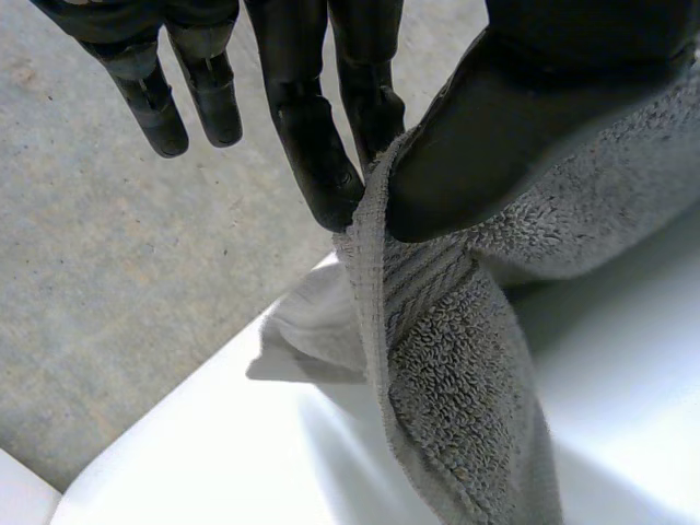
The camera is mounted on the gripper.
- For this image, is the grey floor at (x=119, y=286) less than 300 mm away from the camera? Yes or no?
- No
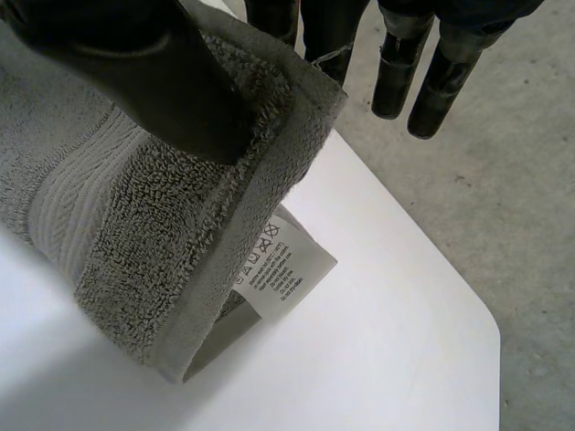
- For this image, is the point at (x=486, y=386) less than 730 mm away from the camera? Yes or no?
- Yes
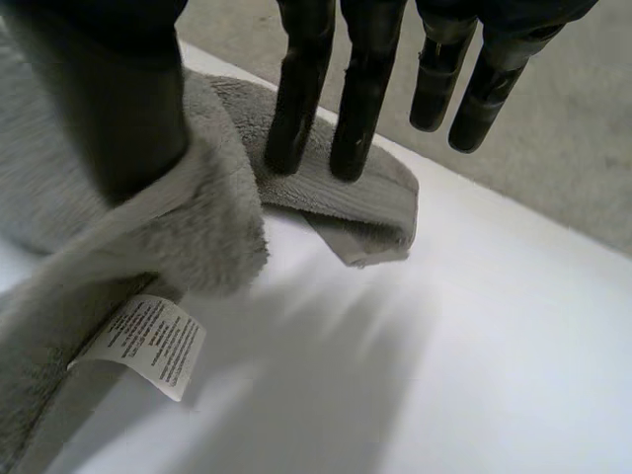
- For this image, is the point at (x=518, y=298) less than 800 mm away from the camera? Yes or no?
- Yes
